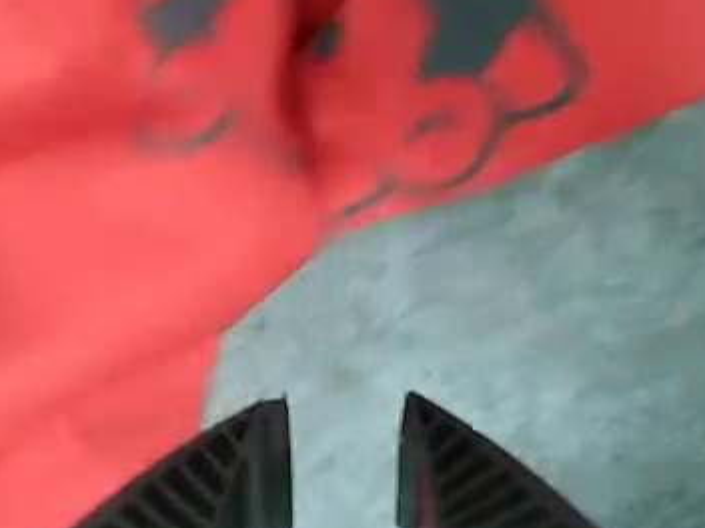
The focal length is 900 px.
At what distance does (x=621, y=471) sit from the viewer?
0.749 feet

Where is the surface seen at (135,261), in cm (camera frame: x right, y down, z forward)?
(-4.6, -0.1, 18.9)

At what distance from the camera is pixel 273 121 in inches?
7.36

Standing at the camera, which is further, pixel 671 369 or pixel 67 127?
pixel 671 369

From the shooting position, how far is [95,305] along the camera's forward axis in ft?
0.624

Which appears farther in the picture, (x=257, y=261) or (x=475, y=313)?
(x=475, y=313)

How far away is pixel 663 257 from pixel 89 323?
133mm

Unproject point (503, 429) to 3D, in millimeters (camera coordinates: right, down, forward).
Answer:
(38, 42, 229)

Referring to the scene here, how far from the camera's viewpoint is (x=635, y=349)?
0.736ft

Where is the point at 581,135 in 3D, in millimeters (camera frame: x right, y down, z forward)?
(50, -28, 197)

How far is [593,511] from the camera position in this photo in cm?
22.7

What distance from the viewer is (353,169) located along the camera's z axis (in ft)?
0.648

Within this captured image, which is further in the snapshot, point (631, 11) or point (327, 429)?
point (327, 429)

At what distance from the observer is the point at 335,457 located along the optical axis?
22.4 centimetres

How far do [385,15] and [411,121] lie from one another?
0.075ft

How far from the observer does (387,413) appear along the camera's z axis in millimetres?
226

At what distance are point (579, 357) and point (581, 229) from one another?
0.033 metres

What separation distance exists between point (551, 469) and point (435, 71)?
0.105 m

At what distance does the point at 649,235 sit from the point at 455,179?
52 mm

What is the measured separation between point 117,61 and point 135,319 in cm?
5.5

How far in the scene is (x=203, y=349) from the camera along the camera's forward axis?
0.689 feet
